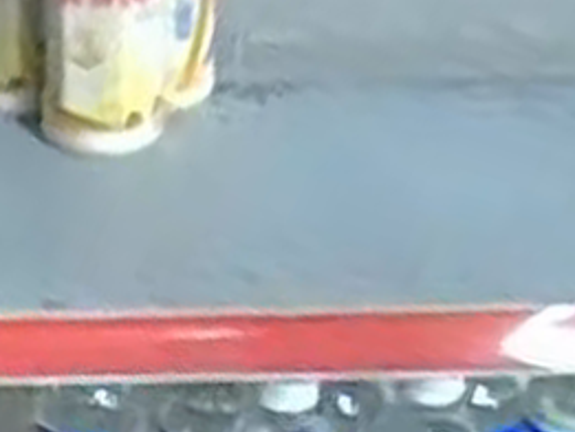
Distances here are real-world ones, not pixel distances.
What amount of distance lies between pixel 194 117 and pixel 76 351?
245 mm

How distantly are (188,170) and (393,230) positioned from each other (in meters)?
0.147

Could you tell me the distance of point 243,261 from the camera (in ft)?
3.721

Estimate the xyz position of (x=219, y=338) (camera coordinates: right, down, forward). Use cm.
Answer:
(-3.0, 5.5, 79.1)

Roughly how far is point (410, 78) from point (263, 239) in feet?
0.533

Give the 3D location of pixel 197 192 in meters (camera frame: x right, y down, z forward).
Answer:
(-0.054, -0.014, 1.066)

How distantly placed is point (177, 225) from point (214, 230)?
0.024 metres

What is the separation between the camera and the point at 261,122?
1.015 meters

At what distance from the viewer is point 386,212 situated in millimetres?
1101

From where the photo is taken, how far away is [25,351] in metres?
0.786

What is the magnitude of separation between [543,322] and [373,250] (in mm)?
324

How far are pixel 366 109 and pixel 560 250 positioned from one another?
0.200 meters

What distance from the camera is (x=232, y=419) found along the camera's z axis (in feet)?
3.497

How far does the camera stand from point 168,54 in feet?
3.220

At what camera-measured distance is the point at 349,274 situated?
45.35 inches

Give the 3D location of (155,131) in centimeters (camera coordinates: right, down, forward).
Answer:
(-7.3, -4.7, 97.4)

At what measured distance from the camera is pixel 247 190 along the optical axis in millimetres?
1071

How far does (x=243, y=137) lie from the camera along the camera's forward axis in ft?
3.359
